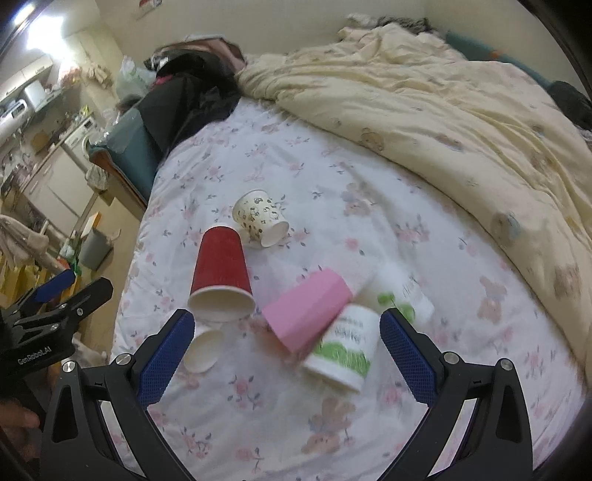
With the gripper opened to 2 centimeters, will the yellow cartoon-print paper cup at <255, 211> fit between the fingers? no
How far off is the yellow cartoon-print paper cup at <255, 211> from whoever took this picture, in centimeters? approximately 33.0 centimeters
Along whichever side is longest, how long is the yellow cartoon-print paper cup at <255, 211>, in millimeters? approximately 90 millimeters
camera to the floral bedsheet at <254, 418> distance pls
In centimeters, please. approximately 22.2 centimeters
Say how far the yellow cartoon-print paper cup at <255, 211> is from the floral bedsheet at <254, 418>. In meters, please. approximately 0.286 meters
